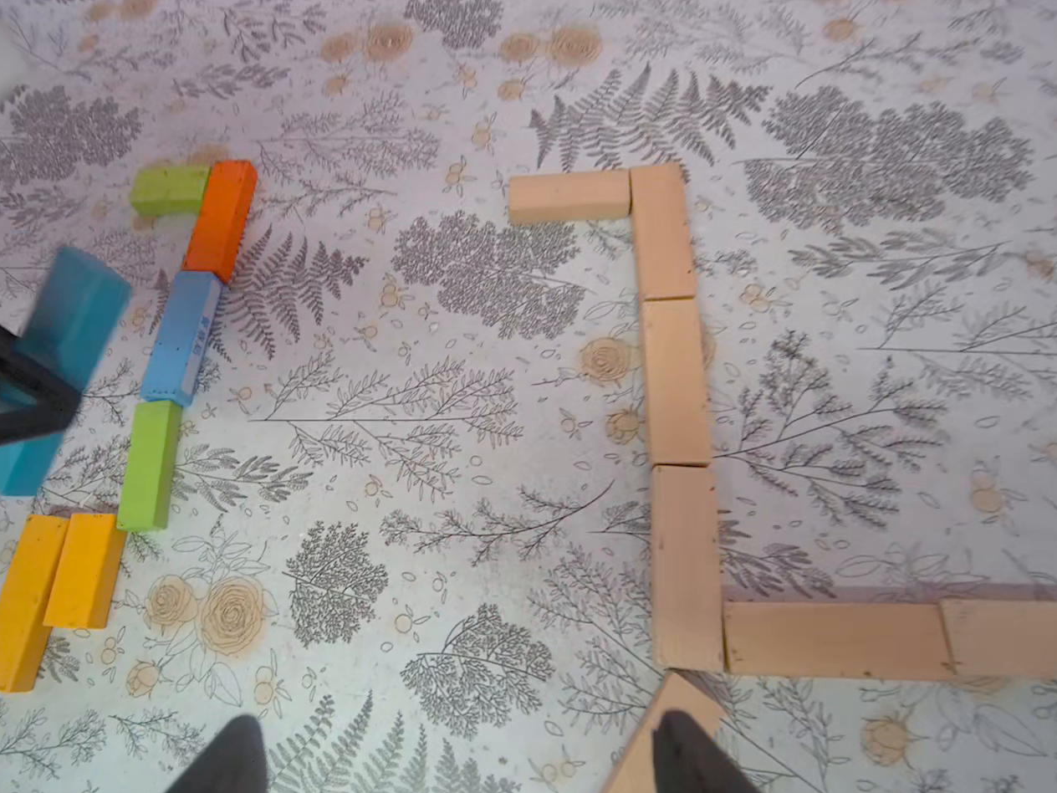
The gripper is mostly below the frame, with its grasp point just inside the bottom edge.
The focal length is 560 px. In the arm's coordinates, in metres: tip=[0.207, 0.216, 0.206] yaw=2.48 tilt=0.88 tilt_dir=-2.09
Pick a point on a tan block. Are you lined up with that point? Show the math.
Tan block: at (568, 195)
Going straight down, the gripper lands at: (527, 712)
Error right in the picture: about 0.038 m
Error up in the picture: about 0.277 m
Picture right, in the arm's axes = (cos(yaw), sin(yaw)) = (cos(2.48), sin(2.48)) = (-0.789, 0.614)
Picture up, in the arm's axes = (-sin(yaw), cos(yaw)) = (-0.614, -0.789)
Move = error right * picture right + error up * picture up = 0.038 * (-0.789, 0.614) + 0.277 * (-0.614, -0.789) = (-0.200, -0.195) m
Target = tip + move = (0.207, 0.216) + (-0.200, -0.195) = (0.007, 0.021) m
Length of the move = sqrt((-0.200)^2 + (-0.195)^2) = 0.279 m
Lined up (within 0.02 m)? 0.279 >= 0.02, so no
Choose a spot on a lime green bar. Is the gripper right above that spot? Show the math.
Lime green bar: at (155, 428)
Going straight down, the gripper lands at: (527, 712)
Error right in the picture: about -0.221 m
Error up in the picture: about 0.146 m
Picture right, in the arm's axes = (cos(yaw), sin(yaw)) = (cos(2.48), sin(2.48)) = (-0.789, 0.614)
Picture up, in the arm's axes = (-sin(yaw), cos(yaw)) = (-0.614, -0.789)
Move = error right * picture right + error up * picture up = -0.221 * (-0.789, 0.614) + 0.146 * (-0.614, -0.789) = (0.085, -0.251) m
Target = tip + move = (0.207, 0.216) + (0.085, -0.251) = (0.292, -0.035) m
Length of the move = sqrt(0.085^2 + (-0.251)^2) = 0.265 m
Lined up (within 0.02 m)? 0.265 >= 0.02, so no
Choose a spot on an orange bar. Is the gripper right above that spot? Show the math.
Orange bar: at (227, 198)
Going straight down, the gripper lands at: (527, 712)
Error right in the picture: about -0.198 m
Error up in the picture: about 0.307 m
Picture right, in the arm's axes = (cos(yaw), sin(yaw)) = (cos(2.48), sin(2.48)) = (-0.789, 0.614)
Picture up, in the arm's axes = (-sin(yaw), cos(yaw)) = (-0.614, -0.789)
Move = error right * picture right + error up * picture up = -0.198 * (-0.789, 0.614) + 0.307 * (-0.614, -0.789) = (-0.032, -0.364) m
Target = tip + move = (0.207, 0.216) + (-0.032, -0.364) = (0.175, -0.148) m
Length of the move = sqrt((-0.032)^2 + (-0.364)^2) = 0.365 m
Lined up (within 0.02 m)? 0.365 >= 0.02, so no
